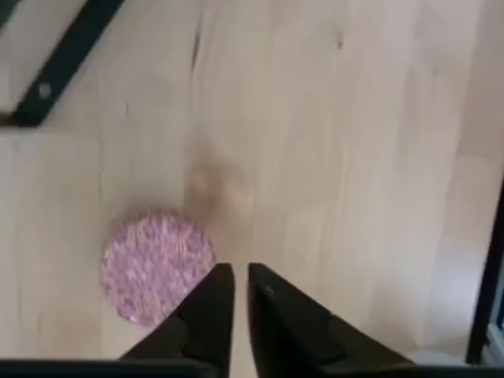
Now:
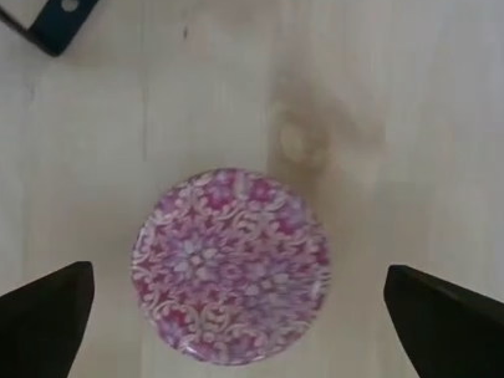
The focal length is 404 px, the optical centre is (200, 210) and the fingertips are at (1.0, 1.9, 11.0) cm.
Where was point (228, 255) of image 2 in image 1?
[158, 265]
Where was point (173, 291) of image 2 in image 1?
[126, 288]
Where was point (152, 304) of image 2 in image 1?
[113, 295]
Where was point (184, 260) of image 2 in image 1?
[132, 269]
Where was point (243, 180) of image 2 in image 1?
[166, 223]
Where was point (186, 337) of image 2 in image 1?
[133, 313]
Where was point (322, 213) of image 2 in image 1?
[219, 226]
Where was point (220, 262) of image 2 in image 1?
[154, 270]
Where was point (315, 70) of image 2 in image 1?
[214, 134]
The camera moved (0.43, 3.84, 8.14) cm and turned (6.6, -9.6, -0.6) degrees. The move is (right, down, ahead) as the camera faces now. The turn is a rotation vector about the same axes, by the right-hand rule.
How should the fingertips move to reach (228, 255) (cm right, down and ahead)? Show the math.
Same point in image 1: (158, 265)
Lens distortion: small
Without the rotation = (158, 265) rotated by (-6.6, 9.6, 0.6) degrees = (225, 313)
Disparity in y = 313 - 255 = 58 px
Pixels from centre = 313 - 210 = 103 px
Depth = (focal length * move down - pixels from centre * move ahead) / disparity = (404 * 3.84 - 103 * 8.14) / 58 = (1551.36 - 838.42) / 58 = 712.94 / 58 = 12.3 cm
Right of the camera = (x - centre x) * depth / focal length = (228 - 200) * 12.3 / 404 = 0.9 cm
Down from the camera = (y - centre y) * depth / focal length = (255 - 210) * 12.3 / 404 = 1.4 cm
Offset = (right, down, depth) - fingertips = (0.9, 1.4, 12.3) - (1.0, 1.9, 11.0) = (-0.1, -0.5, 1.3) cm
Is that point where the fingertips would close? maybe
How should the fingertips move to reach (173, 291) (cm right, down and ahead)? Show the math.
Same point in image 1: (126, 288)
Lens distortion: small
Without the rotation = (126, 288) rotated by (-6.6, 9.6, 0.6) degrees = (192, 335)
Disparity in y = 335 - 291 = 44 px
Pixels from centre = 335 - 210 = 125 px
Depth = (focal length * move down - pixels from centre * move ahead) / disparity = (404 * 3.84 - 125 * 8.14) / 44 = (1551.36 - 1017.5) / 44 = 533.86 / 44 = 12.1 cm
Right of the camera = (x - centre x) * depth / focal length = (173 - 200) * 12.1 / 404 = -0.8 cm
Down from the camera = (y - centre y) * depth / focal length = (291 - 210) * 12.1 / 404 = 2.4 cm
Offset = (right, down, depth) - fingertips = (-0.8, 2.4, 12.1) - (1.0, 1.9, 11.0) = (-1.8, 0.5, 1.1) cm
Is that point where the fingertips would close? maybe
